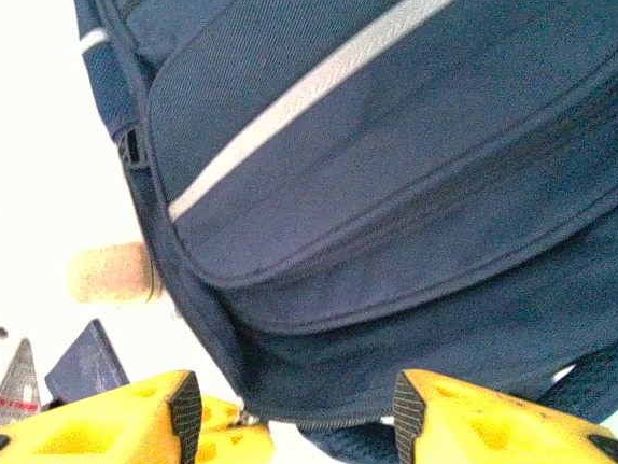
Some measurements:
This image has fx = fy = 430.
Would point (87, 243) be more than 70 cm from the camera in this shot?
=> no
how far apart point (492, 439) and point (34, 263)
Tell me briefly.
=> About 65.0 cm.
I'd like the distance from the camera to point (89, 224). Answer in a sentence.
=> I'd say 48.2 cm.
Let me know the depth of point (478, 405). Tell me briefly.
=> 7.3 cm or so.
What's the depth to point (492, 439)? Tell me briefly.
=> About 7.3 cm from the camera.
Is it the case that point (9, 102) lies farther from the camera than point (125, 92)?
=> yes
